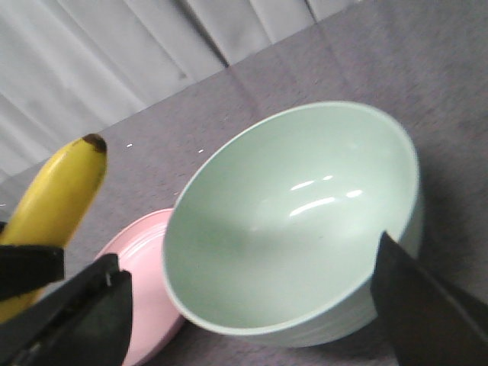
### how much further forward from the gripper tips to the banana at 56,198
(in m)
0.111 m

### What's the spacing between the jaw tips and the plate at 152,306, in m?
0.322 m

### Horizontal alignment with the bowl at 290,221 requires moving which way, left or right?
right

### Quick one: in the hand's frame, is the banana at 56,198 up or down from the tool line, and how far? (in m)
down by 0.024 m

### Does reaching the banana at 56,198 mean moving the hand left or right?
left

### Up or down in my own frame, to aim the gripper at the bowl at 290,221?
down

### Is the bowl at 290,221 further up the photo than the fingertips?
yes

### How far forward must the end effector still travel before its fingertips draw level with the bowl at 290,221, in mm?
223 mm

